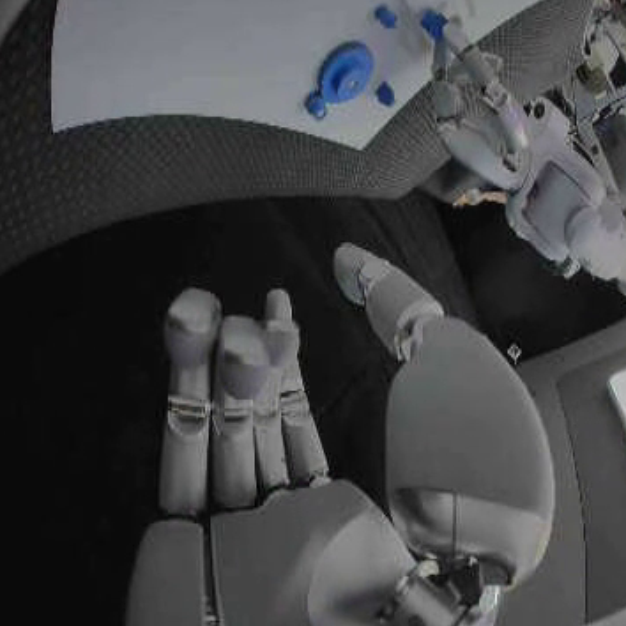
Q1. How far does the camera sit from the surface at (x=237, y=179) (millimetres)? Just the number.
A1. 282

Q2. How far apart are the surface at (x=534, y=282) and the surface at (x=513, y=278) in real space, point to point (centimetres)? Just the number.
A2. 27.6

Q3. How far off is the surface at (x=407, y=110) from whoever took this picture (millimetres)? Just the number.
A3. 316

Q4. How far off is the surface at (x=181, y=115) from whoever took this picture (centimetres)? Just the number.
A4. 16.3

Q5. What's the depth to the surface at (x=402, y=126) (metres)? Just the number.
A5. 0.354

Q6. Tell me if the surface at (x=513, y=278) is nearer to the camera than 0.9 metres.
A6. Nope.

